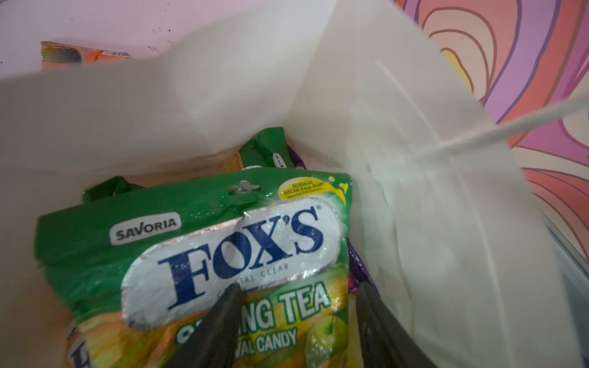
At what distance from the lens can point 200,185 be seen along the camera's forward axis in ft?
0.334

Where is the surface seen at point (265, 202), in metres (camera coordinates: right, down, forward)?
(-0.015, 0.010, 0.102)

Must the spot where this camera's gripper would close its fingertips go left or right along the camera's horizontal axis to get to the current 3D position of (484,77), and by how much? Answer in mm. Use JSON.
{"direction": "right", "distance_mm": 309}

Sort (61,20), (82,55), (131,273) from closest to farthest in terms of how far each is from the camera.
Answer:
1. (131,273)
2. (82,55)
3. (61,20)

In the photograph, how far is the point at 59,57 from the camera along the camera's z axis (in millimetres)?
248

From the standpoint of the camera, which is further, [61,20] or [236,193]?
[61,20]

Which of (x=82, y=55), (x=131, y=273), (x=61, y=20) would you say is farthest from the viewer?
(x=61, y=20)

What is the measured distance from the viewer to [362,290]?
8.8 cm

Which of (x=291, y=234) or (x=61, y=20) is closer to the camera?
(x=291, y=234)

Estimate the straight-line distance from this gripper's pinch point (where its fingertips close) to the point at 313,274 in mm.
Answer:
13

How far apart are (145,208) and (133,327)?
0.143 ft

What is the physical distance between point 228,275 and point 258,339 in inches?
1.10

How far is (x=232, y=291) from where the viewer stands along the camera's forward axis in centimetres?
8.5

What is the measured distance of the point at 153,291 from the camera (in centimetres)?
8.3

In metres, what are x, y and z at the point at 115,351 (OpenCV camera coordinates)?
(-0.067, 0.059, 0.077)

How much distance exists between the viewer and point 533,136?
33.9cm

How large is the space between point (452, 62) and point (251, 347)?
474mm

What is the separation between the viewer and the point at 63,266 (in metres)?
0.080

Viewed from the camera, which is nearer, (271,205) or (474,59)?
(271,205)

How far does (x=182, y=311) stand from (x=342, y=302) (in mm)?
69

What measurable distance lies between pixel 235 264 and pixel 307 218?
0.039 m

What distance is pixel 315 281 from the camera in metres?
0.095

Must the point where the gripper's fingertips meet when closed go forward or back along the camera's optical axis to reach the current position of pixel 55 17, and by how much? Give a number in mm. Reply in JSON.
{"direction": "forward", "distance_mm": 189}

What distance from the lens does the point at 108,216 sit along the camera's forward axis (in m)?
0.088

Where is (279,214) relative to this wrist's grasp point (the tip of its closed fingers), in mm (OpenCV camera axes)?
(-7, -35, 6)

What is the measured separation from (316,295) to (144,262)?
7.4 cm

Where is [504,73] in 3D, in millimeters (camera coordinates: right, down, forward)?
(319, -153, 316)
